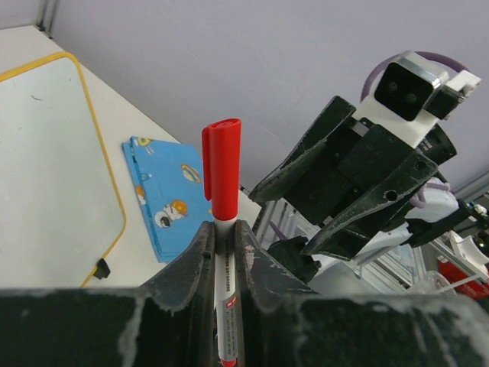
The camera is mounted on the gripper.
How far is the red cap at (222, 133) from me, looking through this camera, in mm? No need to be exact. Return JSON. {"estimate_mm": 117}
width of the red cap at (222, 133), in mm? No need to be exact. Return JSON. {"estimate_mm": 13}
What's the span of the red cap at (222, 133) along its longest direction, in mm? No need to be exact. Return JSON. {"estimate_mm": 40}
